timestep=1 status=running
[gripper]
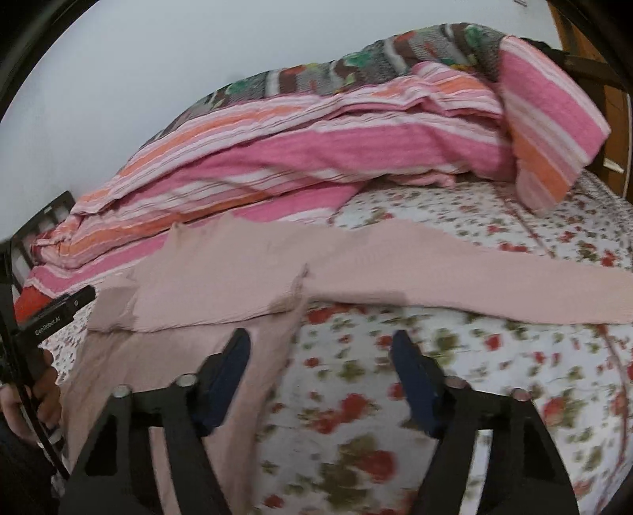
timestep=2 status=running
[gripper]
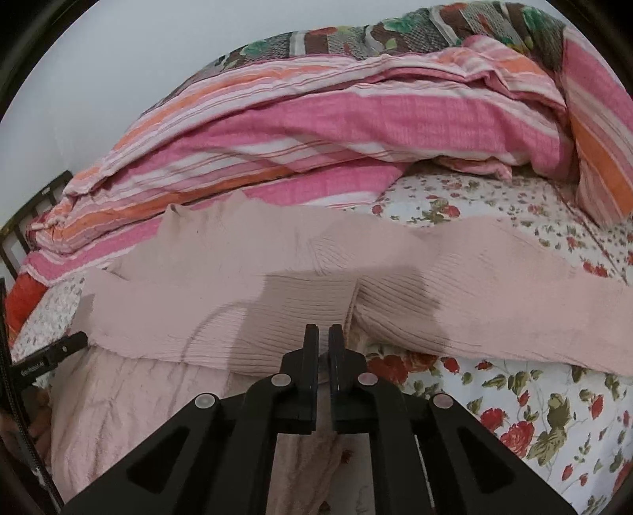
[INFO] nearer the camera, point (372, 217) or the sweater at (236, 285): the sweater at (236, 285)
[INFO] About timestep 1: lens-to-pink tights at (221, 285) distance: 258 mm
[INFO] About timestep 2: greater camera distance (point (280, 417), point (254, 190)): point (254, 190)
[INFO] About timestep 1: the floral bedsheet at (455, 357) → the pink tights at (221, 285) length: 238 mm
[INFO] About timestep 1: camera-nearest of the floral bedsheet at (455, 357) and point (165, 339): the floral bedsheet at (455, 357)
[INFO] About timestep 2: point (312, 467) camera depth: 78 mm
